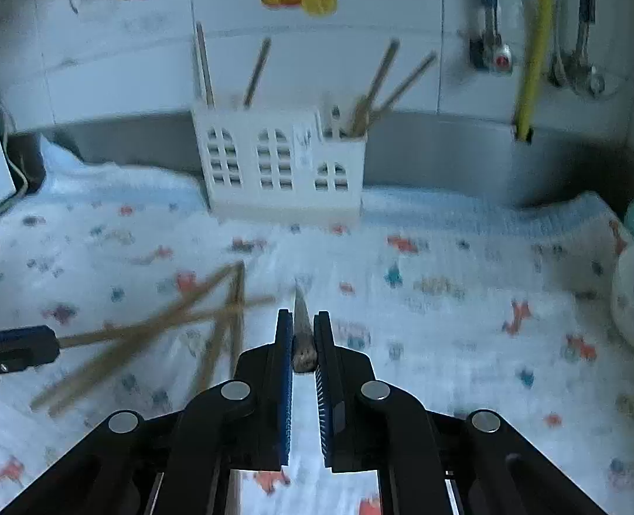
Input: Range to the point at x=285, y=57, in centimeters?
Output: 41.6cm
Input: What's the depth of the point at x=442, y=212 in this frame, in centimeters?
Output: 44.5cm
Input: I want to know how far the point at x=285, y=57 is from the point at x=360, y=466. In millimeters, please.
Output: 463mm
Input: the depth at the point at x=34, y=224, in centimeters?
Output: 43.6cm
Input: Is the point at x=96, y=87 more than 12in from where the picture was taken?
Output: yes
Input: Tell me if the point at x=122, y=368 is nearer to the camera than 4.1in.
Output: no
